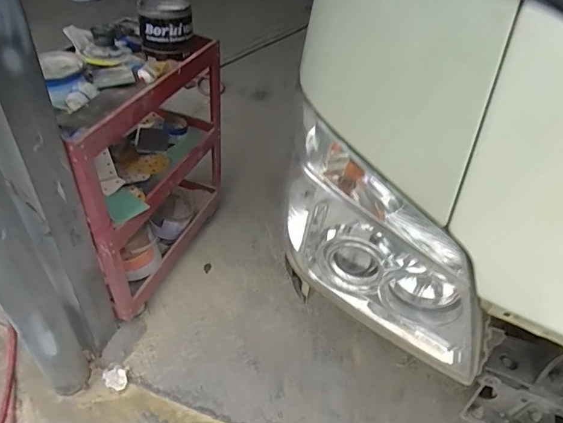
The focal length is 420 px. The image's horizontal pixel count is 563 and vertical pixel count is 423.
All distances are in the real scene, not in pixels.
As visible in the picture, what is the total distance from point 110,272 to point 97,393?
401 millimetres

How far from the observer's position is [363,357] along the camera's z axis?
4.565 ft

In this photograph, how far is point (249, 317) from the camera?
4.893 feet

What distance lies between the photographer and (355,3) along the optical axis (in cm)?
46.5

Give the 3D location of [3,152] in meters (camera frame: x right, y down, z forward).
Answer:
(-0.514, -0.108, 0.774)

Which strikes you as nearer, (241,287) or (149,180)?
(149,180)

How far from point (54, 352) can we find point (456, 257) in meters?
1.025

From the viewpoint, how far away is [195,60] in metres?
1.257

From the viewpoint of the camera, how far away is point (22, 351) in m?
1.249

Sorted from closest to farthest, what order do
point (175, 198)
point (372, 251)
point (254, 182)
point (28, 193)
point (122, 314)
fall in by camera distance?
point (372, 251) → point (28, 193) → point (122, 314) → point (175, 198) → point (254, 182)

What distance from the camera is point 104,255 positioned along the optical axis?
43.06 inches

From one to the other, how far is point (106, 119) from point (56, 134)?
0.111 m

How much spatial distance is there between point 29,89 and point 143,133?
2.410 feet

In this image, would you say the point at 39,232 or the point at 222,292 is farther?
the point at 222,292

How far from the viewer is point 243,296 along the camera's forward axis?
156.2 centimetres

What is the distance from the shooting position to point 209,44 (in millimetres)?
1287

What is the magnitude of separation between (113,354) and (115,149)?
65.4 centimetres

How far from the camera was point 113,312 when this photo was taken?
1.266 m

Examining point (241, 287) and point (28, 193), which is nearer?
point (28, 193)

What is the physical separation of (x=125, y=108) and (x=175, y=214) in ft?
1.870

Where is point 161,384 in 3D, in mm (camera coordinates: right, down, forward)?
(-376, 541, 1294)

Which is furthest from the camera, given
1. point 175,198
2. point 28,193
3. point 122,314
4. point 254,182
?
point 254,182

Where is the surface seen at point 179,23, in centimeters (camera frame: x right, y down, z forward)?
(-28.1, -51.4, 117.0)
